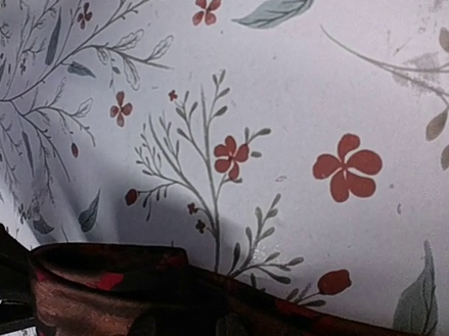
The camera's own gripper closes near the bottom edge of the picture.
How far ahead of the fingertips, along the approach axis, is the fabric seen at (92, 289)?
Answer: Something like 0.7 centimeters.
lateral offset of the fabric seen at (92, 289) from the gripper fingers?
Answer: 2.8 centimeters to the left, approximately.
